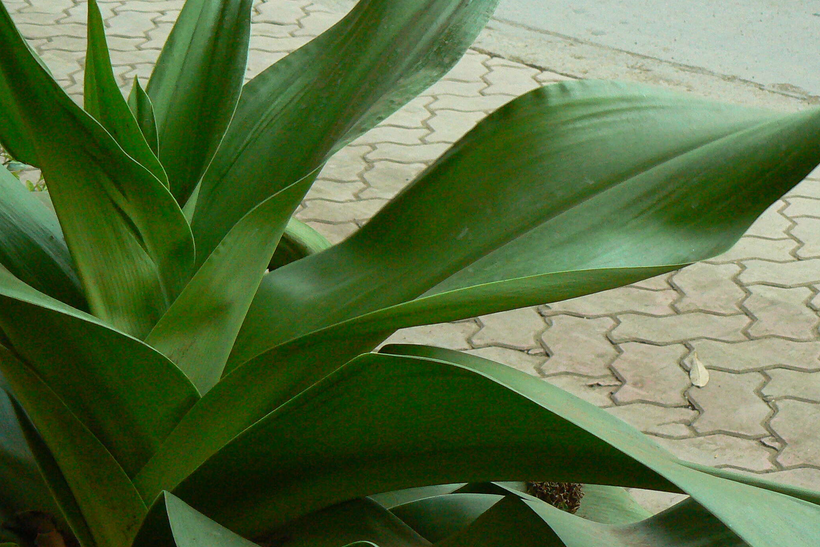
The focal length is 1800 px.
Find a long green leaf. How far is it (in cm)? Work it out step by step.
Pixel: (372, 444)
Edges: (136, 479), (644, 444)
Size in pixels = sqrt((644 - 136)^2 + (479 - 444)^2) = 509 px
True size ≈ 41.1 cm
Distance from the camera = focal length * true size / size in pixels = 1800 * 41.1 / 509 = 145.3 cm
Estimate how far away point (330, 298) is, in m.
1.578
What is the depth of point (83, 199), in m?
1.491
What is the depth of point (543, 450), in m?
1.430
